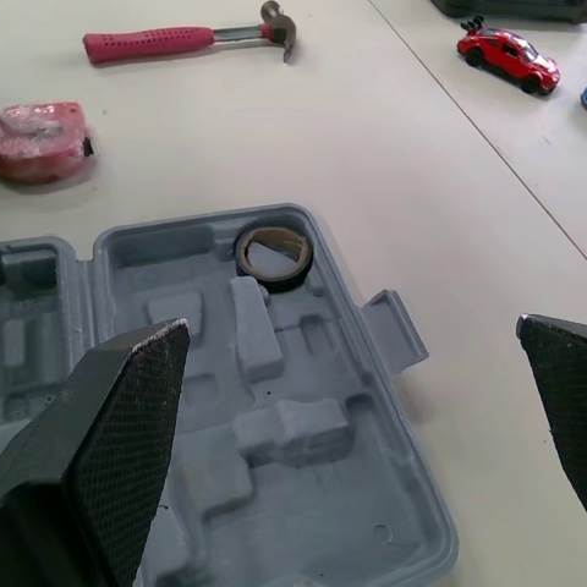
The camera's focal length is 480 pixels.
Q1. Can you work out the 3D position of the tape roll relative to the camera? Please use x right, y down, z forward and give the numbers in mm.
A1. (-18, -25, 278)

